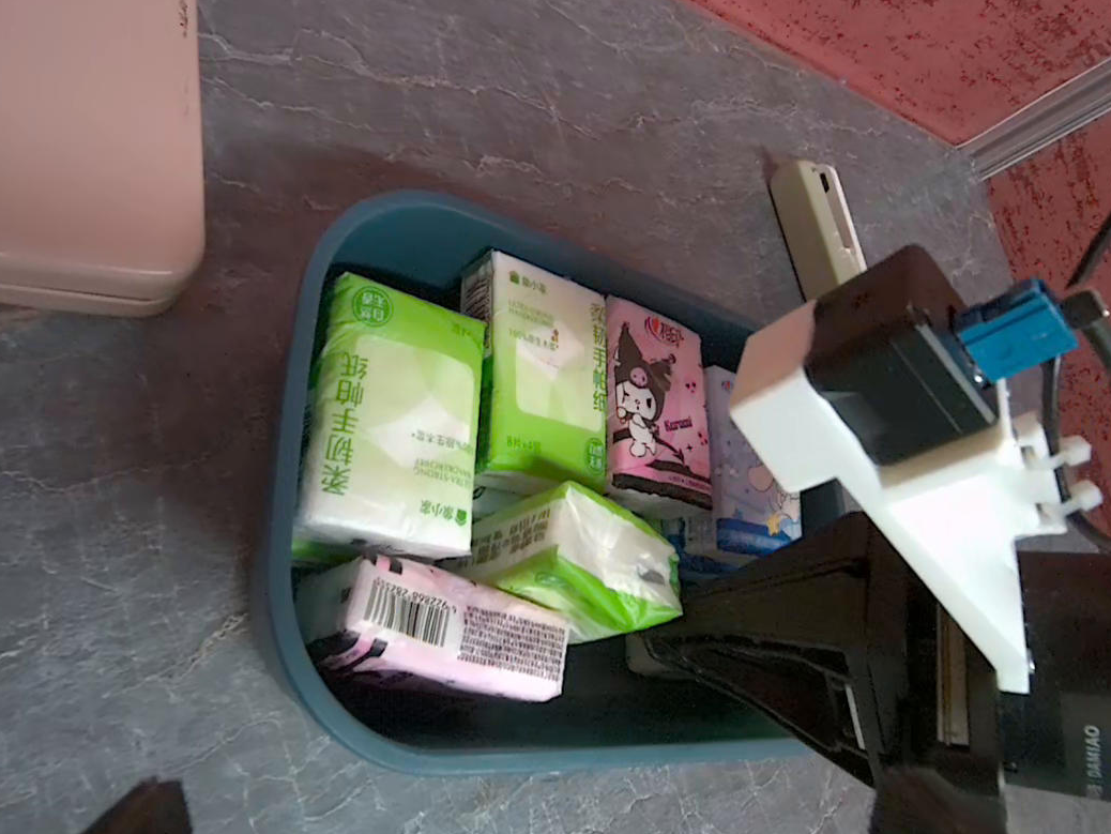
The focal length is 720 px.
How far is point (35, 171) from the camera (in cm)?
20.4
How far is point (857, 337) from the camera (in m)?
0.145
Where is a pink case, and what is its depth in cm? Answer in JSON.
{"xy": [60, 217], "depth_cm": 20.4}
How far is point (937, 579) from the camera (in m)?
0.162
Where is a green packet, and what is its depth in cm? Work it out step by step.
Position in the image: (566, 552)
Opposite edges: (495, 513), (669, 618)
Apparent span = sqrt((669 - 495)^2 + (618 - 513)^2) = 203 px
Real span: about 6.3 cm
Distance = focal length * real span / apparent span = 720 * 6.3 / 203 = 22.3 cm
